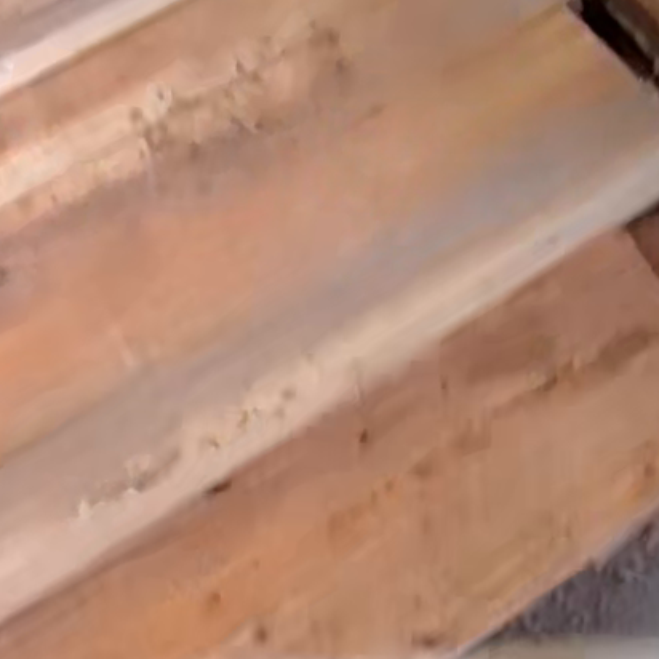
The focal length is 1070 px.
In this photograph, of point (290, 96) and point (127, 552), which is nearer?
point (127, 552)

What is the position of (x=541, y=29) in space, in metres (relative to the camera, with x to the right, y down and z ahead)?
(0.121, -0.171, 0.610)

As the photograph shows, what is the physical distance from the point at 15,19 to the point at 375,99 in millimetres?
214

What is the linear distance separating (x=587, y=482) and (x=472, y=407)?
0.208 feet

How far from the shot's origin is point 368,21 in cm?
60.8

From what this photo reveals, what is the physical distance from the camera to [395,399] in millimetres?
541

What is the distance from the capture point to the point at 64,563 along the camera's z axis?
19.84 inches

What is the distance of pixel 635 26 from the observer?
631 mm

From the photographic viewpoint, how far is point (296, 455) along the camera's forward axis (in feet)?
1.736

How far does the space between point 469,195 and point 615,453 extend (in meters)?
0.149

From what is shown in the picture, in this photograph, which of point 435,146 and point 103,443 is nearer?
point 103,443

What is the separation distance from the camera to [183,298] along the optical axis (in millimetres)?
548

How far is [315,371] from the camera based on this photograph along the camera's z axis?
54.1cm

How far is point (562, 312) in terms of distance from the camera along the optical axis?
21.92 inches

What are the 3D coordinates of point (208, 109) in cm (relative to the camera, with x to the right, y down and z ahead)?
(-6.6, -12.1, 58.0)

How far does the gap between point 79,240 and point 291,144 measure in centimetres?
12.6

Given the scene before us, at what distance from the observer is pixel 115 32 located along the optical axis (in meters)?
0.594

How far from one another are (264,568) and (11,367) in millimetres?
158

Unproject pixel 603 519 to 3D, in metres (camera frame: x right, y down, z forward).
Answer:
(0.127, 0.088, 0.524)

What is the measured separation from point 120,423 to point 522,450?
0.195 meters

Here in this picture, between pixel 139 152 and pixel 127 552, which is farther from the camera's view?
pixel 139 152
